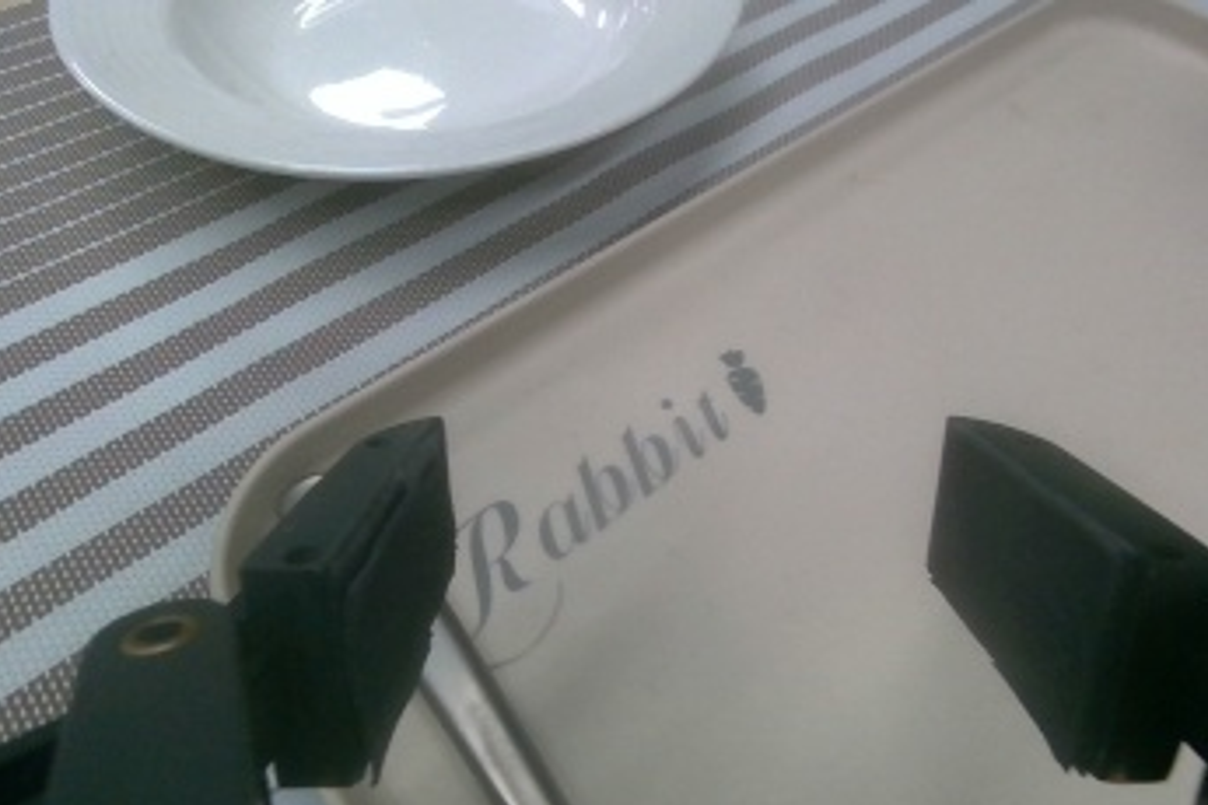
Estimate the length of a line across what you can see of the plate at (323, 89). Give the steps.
Actual span ≈ 15.7 cm
Edge pixels: (89, 89), (681, 89)
Span in the image = 681 - 89 = 592 px
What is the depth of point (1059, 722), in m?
0.077
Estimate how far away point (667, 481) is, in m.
0.177
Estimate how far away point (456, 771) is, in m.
0.141
